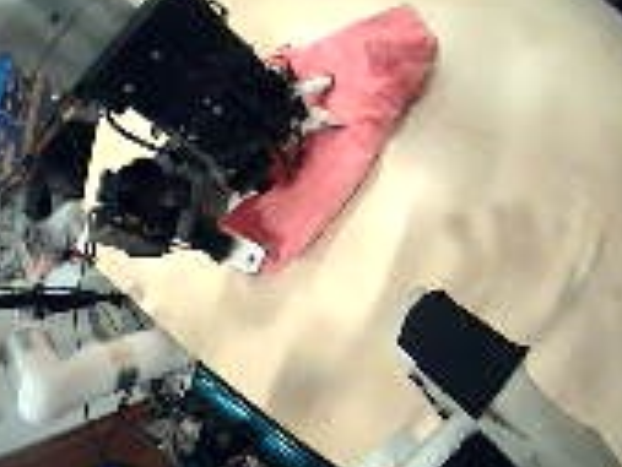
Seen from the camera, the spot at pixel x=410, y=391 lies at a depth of 27.2 centimetres.
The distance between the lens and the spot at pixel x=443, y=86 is 28.2 centimetres.
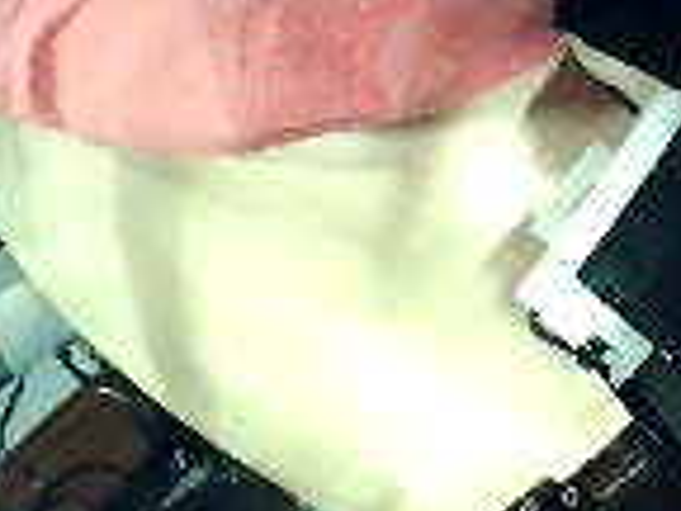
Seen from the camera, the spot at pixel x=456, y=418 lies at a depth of 15.2 centimetres.
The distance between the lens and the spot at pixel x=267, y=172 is 14.7 centimetres.
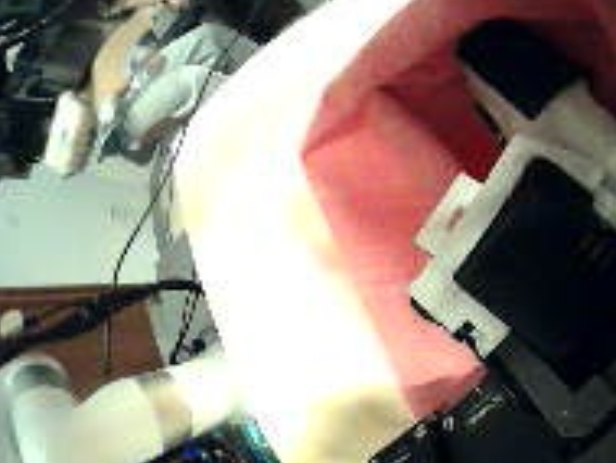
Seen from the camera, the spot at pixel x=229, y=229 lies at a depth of 31.8 centimetres.
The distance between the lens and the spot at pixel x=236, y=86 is 37.2 centimetres.
